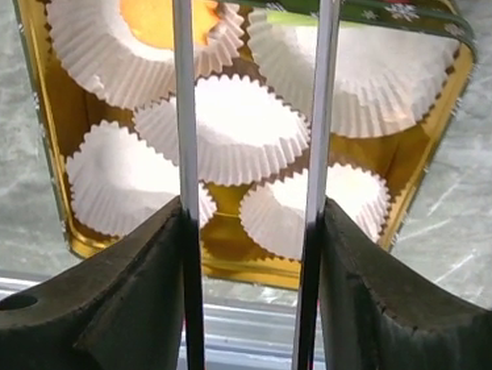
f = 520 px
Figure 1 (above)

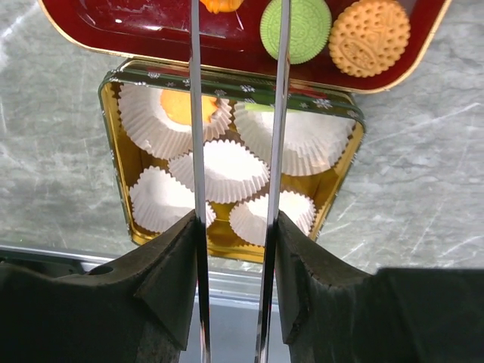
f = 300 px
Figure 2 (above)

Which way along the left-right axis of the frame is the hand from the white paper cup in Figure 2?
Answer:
Right.
